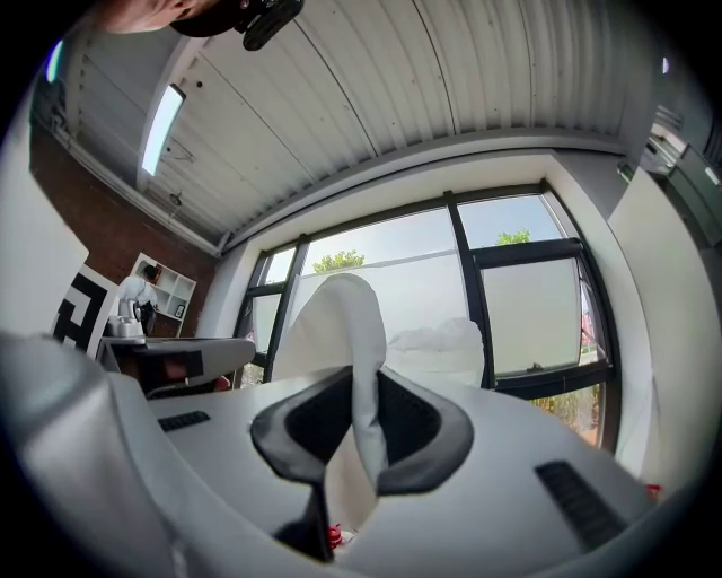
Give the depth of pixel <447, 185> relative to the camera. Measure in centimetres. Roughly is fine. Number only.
124
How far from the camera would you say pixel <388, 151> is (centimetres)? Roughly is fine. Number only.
131
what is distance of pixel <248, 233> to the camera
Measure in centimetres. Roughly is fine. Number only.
216
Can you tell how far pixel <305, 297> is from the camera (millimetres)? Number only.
1651
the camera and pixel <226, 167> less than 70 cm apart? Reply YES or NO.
NO
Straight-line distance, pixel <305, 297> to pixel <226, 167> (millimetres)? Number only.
1777
